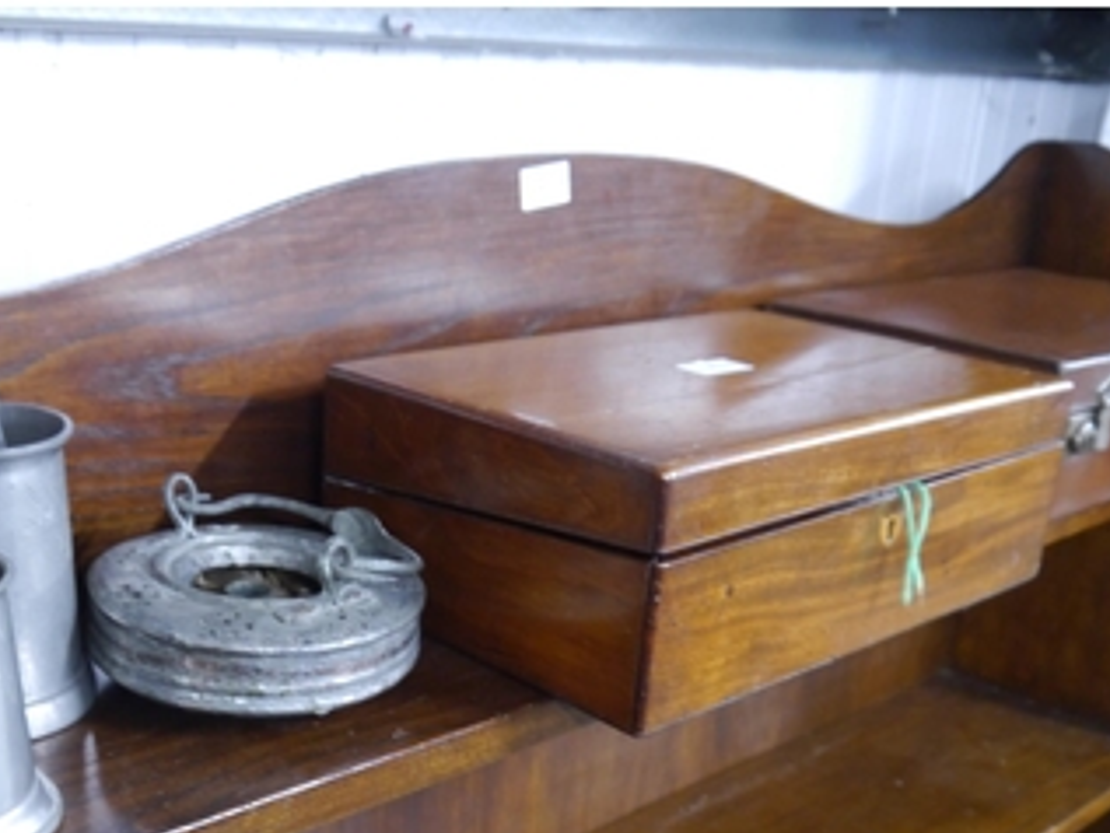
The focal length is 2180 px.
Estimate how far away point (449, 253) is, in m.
1.078
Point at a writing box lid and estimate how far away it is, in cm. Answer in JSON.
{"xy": [677, 425], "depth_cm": 93.4}
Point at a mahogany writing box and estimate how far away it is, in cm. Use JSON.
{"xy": [698, 495], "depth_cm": 88.5}
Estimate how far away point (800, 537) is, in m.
0.952
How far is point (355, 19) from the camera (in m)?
1.031
